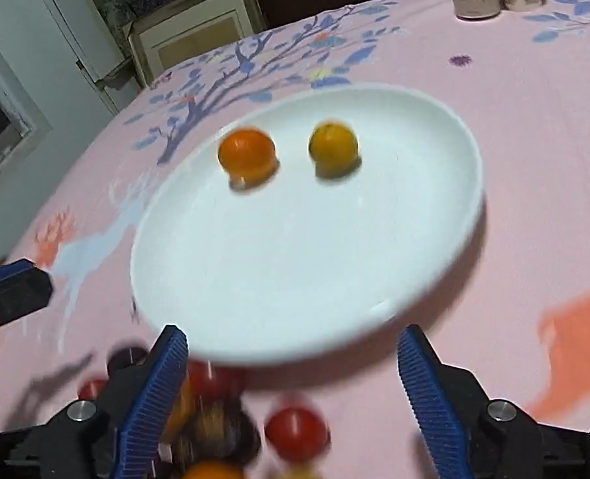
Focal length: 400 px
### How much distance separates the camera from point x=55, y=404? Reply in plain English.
Measured from the camera, point x=55, y=404 is 259 millimeters away.

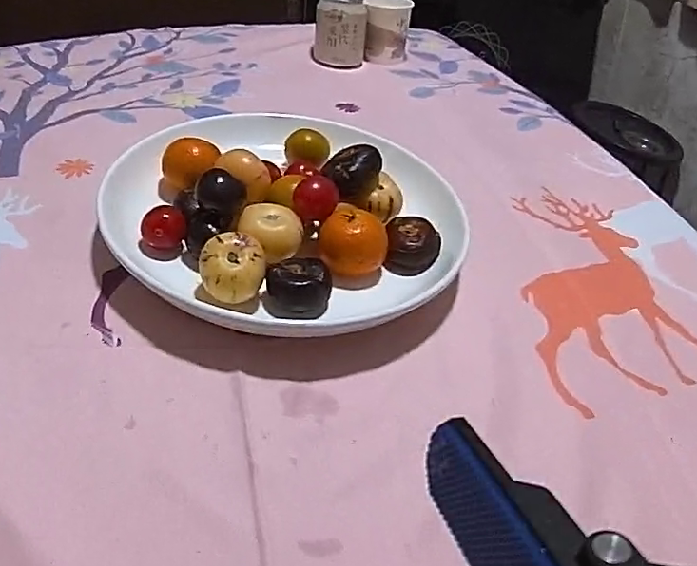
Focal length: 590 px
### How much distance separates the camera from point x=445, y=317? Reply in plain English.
Measured from the camera, point x=445, y=317 is 382 millimeters away.

